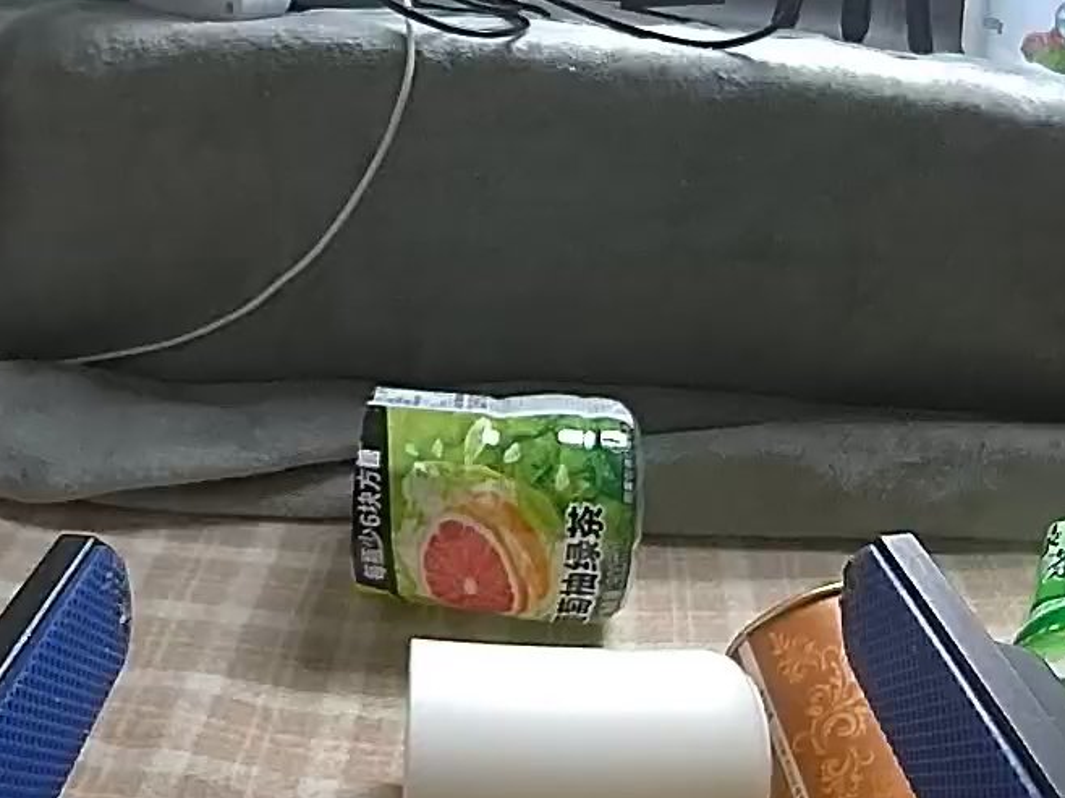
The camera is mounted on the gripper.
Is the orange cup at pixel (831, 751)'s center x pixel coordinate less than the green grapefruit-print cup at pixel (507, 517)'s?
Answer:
no
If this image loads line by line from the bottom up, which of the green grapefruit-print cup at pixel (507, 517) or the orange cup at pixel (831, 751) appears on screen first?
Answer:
the orange cup
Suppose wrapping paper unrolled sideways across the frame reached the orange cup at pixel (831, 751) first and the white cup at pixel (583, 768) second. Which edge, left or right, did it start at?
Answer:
right
